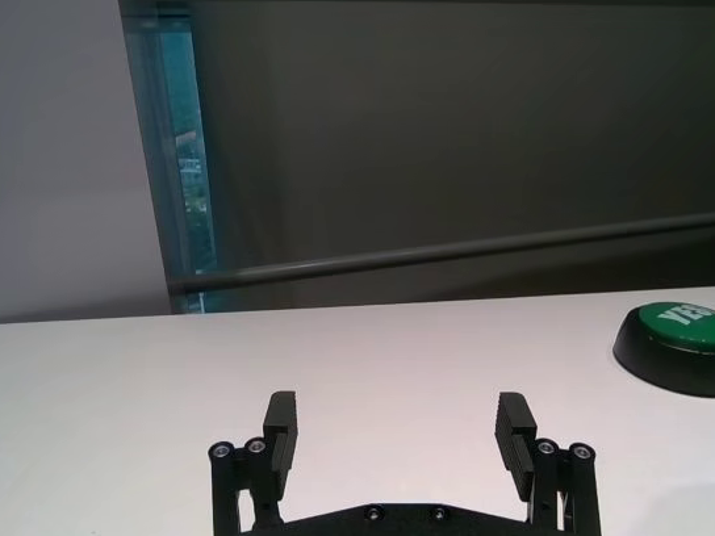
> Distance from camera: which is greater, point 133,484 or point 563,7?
point 563,7
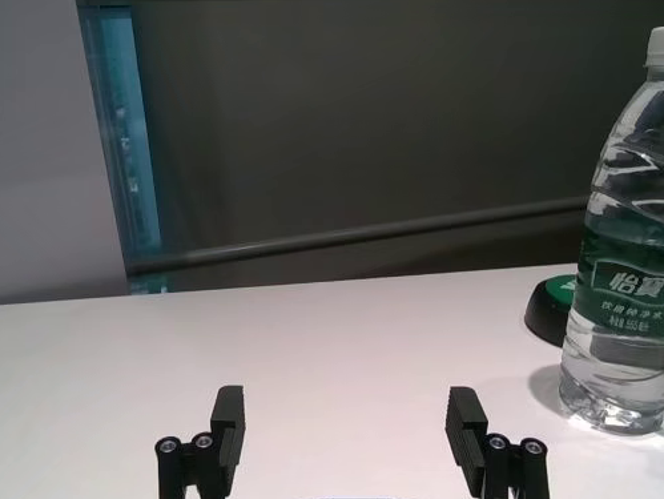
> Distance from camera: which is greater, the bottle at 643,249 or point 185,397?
point 185,397
